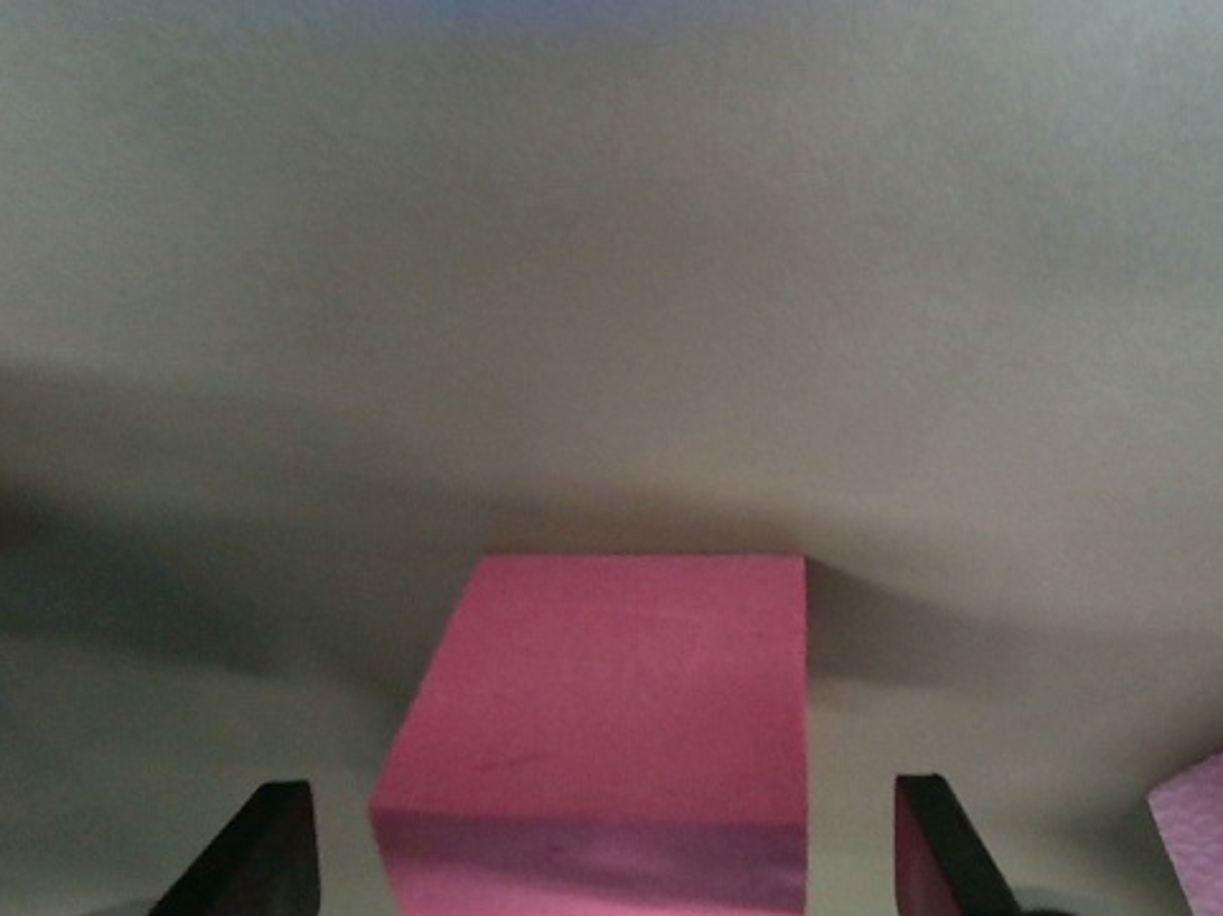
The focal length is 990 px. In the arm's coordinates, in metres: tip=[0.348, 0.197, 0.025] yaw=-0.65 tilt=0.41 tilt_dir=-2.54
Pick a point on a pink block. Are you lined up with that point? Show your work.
Pink block: pixel (591, 802)
Going straight down, the gripper lands at: (607, 789)
Offset right in the picture ≈ 0.005 m
Offset up in the picture ≈ 0.029 m
Picture right, in the arm's axes = (cos(yaw), sin(yaw)) = (cos(-0.65), sin(-0.65)) = (0.796, -0.605)
Picture up, in the arm's axes = (-sin(yaw), cos(yaw)) = (0.605, 0.796)
Move = offset right × picture right + offset up × picture up = 0.005 × (0.796, -0.605) + 0.029 × (0.605, 0.796) = (0.022, 0.020) m
Goal = tip + move = (0.348, 0.197) + (0.022, 0.020) = (0.370, 0.217) m
Distance to move = √(0.022² + 0.020²) = 0.030 m
Lined up (within 0.02 m)? 0.030 ≥ 0.02, so no
